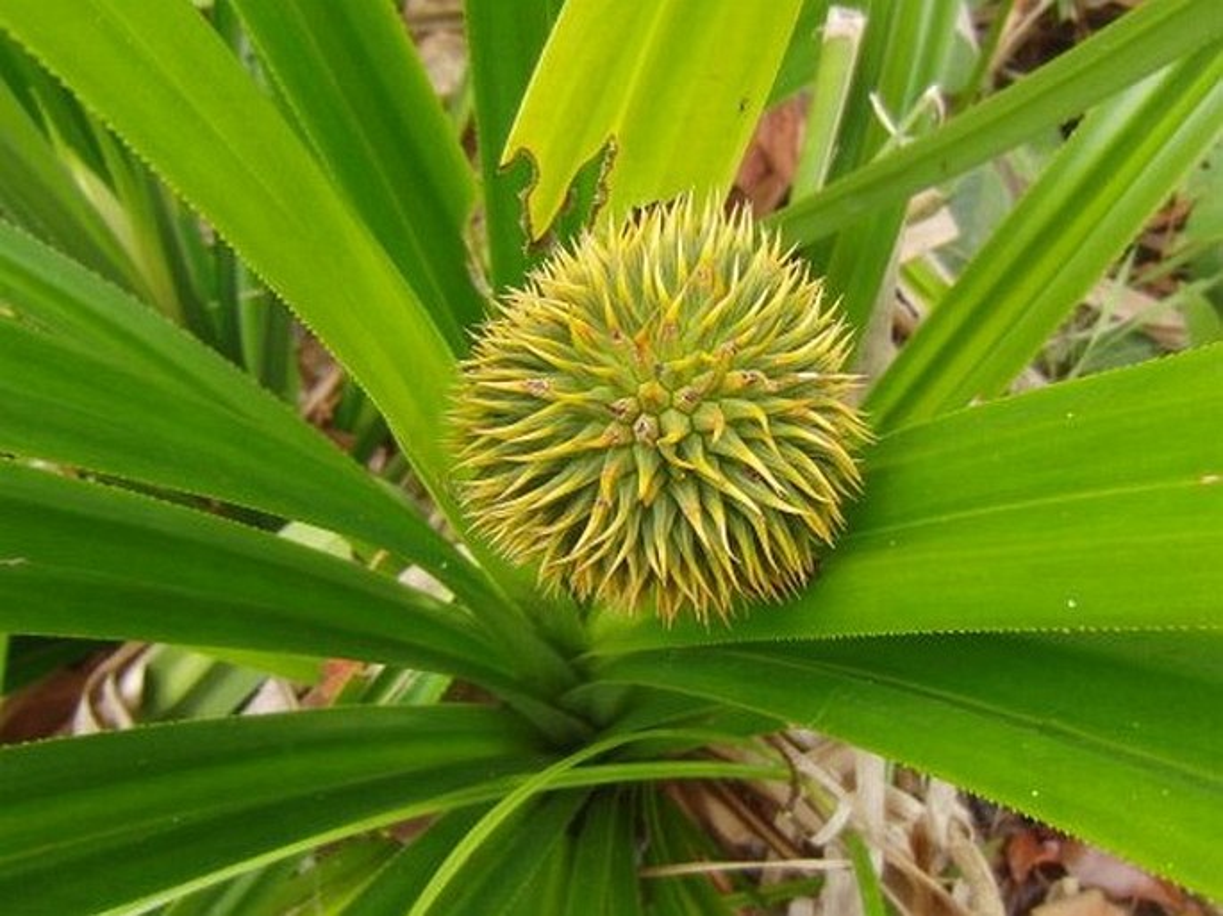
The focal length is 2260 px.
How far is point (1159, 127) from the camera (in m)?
0.486
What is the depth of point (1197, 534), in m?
0.346
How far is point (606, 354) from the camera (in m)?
0.406
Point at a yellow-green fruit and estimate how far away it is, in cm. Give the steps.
Position in the image: (661, 415)
Endpoints: (568, 590), (765, 233)
Size in pixels = √((765 − 568)² + (590 − 233)²) = 408 px
Actual size ≈ 7.4 cm
Distance from the camera = focal length × actual size / size in pixels = 2260 × 7.4 / 408 = 41.0 cm
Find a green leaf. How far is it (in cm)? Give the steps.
Position in the image: (1022, 518)
Endpoints: (599, 647), (1220, 459)
Size in pixels = √((1220 − 599)² + (647 − 459)²) = 649 px
Actual size ≈ 10.6 cm
Distance from the camera = focal length × actual size / size in pixels = 2260 × 10.6 / 649 = 36.9 cm
